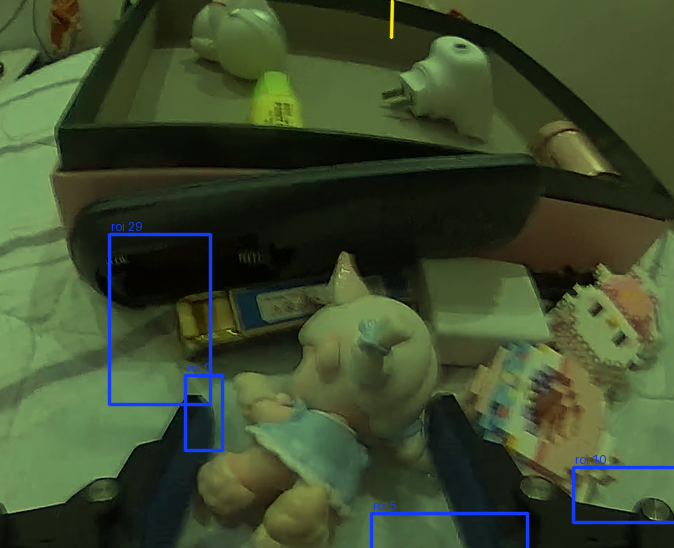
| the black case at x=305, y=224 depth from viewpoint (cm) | 11.4 |
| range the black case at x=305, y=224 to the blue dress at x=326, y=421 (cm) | 5.1 |
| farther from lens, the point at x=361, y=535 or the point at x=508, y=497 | point at x=361, y=535 |
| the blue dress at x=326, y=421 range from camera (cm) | 9.7 |
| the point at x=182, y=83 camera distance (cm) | 22.9 |
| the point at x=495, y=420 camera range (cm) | 11.3 |
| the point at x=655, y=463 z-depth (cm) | 13.5 |
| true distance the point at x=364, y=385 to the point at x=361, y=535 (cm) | 4.3 |
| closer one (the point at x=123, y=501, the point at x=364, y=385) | point at x=123, y=501 |
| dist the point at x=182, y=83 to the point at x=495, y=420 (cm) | 23.6 |
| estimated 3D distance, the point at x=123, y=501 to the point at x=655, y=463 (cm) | 19.3 |
